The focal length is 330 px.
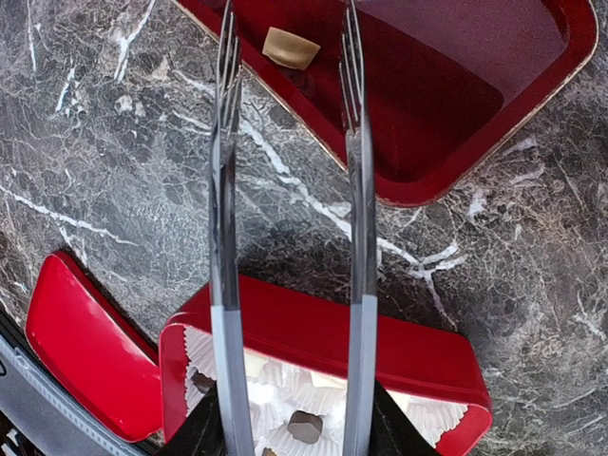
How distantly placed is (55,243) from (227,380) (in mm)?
263

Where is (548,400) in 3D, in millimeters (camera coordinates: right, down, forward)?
(199, 135, 177)

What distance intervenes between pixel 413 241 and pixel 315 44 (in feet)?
0.373

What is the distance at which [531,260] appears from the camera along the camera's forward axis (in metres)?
0.156

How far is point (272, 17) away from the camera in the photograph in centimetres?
15.0

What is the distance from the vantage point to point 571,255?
148 mm

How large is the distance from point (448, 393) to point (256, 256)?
13.1 cm

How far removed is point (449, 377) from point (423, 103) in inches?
5.46

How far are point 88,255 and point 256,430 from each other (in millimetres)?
194

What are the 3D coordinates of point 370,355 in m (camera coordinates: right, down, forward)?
(0.017, 0.029, 0.070)

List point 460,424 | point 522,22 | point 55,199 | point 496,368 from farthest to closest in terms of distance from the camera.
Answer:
point 55,199 > point 496,368 > point 460,424 > point 522,22

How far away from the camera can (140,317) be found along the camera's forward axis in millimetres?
235

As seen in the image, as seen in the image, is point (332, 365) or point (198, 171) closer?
point (332, 365)

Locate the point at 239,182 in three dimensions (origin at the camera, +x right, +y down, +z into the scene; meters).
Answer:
(-0.032, -0.026, 0.183)

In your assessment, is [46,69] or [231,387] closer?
[231,387]

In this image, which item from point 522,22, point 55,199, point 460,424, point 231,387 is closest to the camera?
point 231,387

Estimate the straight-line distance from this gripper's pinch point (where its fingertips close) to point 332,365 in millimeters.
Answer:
50

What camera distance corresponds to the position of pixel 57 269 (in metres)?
0.245

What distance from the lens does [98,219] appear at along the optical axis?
0.217 m

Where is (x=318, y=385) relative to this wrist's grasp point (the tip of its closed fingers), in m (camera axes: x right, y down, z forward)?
(0.015, 0.048, 0.097)

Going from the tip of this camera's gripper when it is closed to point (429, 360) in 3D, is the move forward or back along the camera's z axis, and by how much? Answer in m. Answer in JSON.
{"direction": "forward", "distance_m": 0.058}

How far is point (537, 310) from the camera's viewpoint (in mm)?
162

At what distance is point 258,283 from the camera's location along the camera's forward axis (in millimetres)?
192

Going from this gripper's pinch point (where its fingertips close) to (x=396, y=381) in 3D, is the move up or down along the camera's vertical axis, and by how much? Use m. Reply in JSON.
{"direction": "down", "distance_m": 0.019}

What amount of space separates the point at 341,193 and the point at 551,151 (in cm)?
12.3

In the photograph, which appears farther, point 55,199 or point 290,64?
point 55,199

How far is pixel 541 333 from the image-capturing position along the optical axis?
0.165 m
